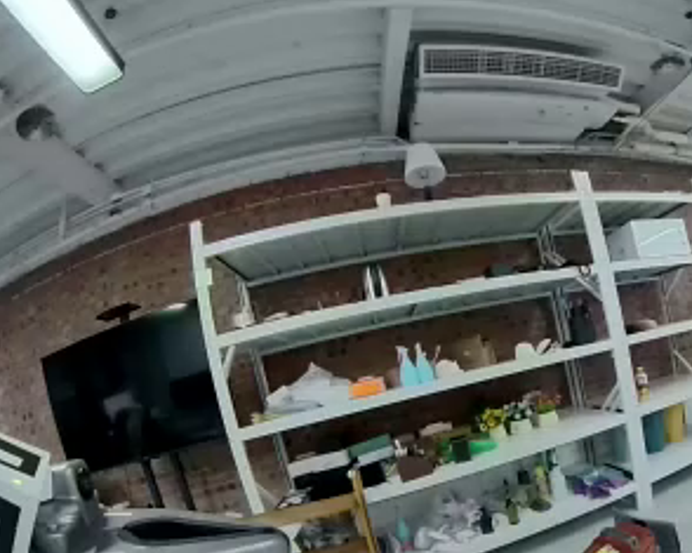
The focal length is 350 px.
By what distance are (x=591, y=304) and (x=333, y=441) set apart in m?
1.907

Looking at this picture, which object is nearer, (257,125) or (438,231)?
(438,231)

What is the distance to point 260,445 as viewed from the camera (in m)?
2.063

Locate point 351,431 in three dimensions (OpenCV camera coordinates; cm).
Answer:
(-0.8, 90.0, 204.6)

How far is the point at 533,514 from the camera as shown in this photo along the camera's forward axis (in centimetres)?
131.3

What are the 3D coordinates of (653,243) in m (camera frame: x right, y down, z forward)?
(1.680, -0.327, 1.599)

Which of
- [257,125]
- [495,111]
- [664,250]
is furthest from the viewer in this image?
[257,125]

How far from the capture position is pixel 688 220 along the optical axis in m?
2.224

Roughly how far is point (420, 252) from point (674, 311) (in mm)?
2087

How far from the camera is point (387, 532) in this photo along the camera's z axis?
153.5 centimetres

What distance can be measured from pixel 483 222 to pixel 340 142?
1.050m

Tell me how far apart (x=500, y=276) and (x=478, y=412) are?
75.9 centimetres

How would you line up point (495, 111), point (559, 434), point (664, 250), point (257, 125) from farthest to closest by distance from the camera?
point (257, 125) → point (495, 111) → point (664, 250) → point (559, 434)

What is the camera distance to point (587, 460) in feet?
5.668

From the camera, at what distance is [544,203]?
5.537 feet

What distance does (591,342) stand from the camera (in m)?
1.456

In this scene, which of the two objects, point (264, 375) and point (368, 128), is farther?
point (368, 128)

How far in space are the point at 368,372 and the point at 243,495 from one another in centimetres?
109.3

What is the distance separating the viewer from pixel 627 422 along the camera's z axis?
128.3 cm

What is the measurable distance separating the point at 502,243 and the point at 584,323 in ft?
2.938

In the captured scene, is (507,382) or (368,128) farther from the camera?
(368,128)

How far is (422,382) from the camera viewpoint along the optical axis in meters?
1.563

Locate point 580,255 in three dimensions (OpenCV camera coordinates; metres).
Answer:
(1.563, -0.243, 2.174)
